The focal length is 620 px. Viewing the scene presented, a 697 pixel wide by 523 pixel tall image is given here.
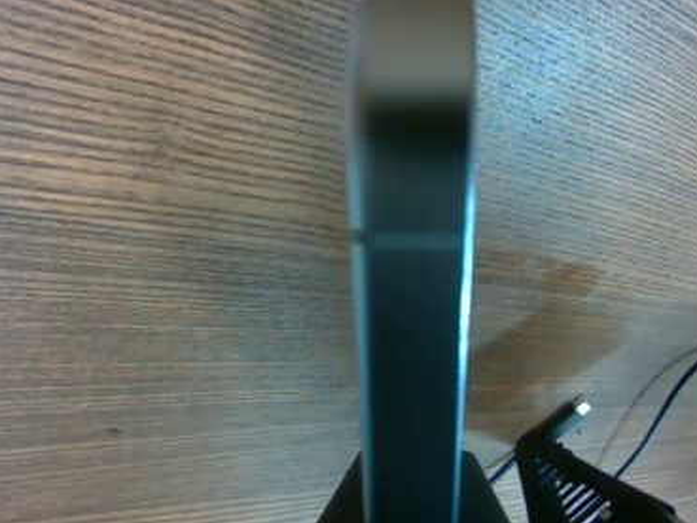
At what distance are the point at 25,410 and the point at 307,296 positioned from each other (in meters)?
0.085

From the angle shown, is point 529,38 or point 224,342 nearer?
point 529,38

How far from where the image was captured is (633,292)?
277 millimetres

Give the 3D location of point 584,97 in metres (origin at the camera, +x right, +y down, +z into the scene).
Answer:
(0.076, -0.053, 0.190)

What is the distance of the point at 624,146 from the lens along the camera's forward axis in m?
0.211

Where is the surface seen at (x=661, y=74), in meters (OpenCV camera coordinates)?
(0.106, -0.063, 0.196)

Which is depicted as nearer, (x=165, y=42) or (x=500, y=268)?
(x=165, y=42)

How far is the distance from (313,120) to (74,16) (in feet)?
0.187

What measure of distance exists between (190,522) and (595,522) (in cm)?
17.7

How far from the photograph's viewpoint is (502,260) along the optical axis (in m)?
0.224

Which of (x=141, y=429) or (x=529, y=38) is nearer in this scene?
(x=529, y=38)

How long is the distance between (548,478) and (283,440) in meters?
0.146

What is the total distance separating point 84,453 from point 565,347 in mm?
204

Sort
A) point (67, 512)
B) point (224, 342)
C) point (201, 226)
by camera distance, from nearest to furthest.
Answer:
1. point (201, 226)
2. point (224, 342)
3. point (67, 512)

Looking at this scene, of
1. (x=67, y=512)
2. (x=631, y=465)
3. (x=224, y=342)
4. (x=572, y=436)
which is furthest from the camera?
(x=631, y=465)

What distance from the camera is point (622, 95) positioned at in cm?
19.5

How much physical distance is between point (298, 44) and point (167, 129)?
36mm

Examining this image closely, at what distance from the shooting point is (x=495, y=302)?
239mm

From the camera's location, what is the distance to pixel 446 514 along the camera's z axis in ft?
0.196

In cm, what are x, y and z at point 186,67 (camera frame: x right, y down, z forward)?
(-3.5, -4.3, 14.1)

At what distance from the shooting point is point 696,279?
294mm

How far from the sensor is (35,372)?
177mm

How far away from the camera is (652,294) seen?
0.938ft
